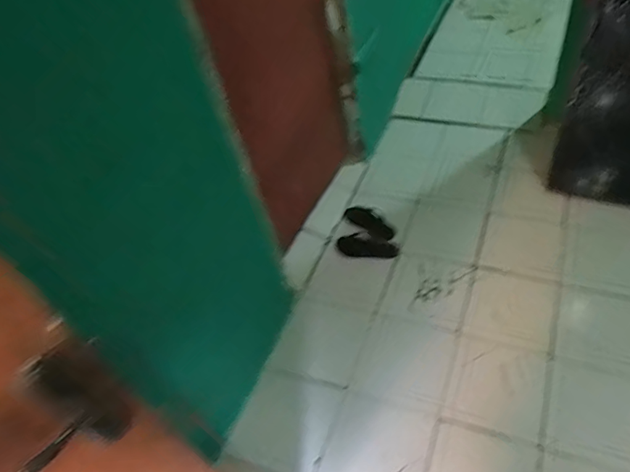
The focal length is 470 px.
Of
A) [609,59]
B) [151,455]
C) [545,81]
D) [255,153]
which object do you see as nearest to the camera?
[151,455]

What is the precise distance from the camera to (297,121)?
75.41 inches

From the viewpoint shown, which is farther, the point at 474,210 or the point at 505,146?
the point at 505,146

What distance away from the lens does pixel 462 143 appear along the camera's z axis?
2.269 m

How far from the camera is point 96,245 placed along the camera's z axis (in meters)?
0.657

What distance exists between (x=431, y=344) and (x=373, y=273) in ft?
1.264

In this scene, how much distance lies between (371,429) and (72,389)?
3.712 ft

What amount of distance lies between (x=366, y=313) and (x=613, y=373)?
82.0 centimetres

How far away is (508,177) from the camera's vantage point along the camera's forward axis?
2.022 meters

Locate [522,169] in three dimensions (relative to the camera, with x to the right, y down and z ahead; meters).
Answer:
(0.930, -0.301, 2.033)

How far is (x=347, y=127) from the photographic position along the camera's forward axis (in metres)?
2.124

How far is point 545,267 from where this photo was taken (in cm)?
167.6

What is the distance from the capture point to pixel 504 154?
2.143m

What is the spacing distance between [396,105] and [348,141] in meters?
0.486

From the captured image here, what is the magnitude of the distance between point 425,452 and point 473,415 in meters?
0.182

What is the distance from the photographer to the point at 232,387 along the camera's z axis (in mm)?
1133

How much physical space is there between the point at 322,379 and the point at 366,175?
103.6 centimetres

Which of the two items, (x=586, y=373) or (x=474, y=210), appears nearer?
(x=586, y=373)

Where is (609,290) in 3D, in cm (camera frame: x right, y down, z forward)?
(104.8, 19.3, 157.5)

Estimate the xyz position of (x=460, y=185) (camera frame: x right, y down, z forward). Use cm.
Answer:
(66.7, -23.2, 209.8)

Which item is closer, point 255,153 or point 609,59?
point 609,59

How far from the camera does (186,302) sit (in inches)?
34.98

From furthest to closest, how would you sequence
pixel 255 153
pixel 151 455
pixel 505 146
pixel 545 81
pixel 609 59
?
pixel 545 81 → pixel 505 146 → pixel 255 153 → pixel 609 59 → pixel 151 455
